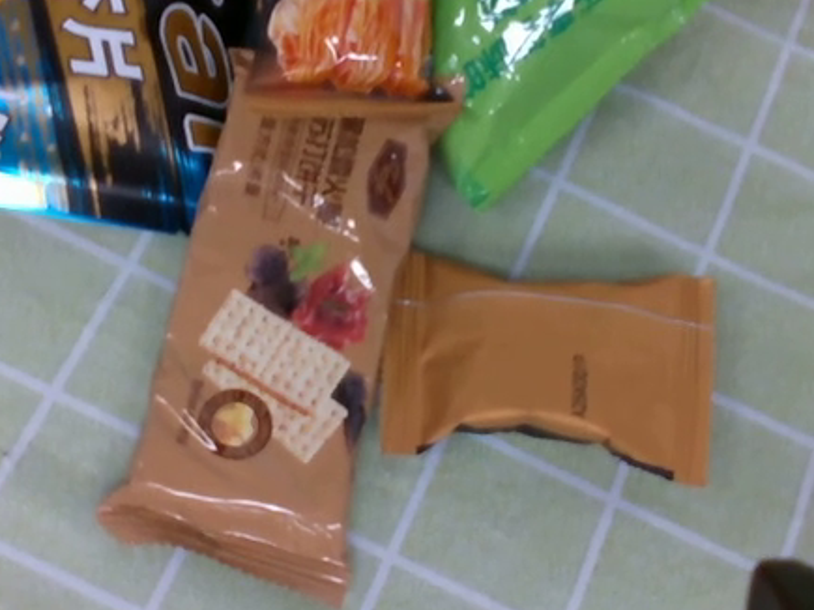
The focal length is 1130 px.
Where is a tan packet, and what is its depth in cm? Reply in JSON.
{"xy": [569, 362], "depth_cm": 27.9}
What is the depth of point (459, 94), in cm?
29.4
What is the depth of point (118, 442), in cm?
27.9
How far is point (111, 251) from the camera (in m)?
0.29
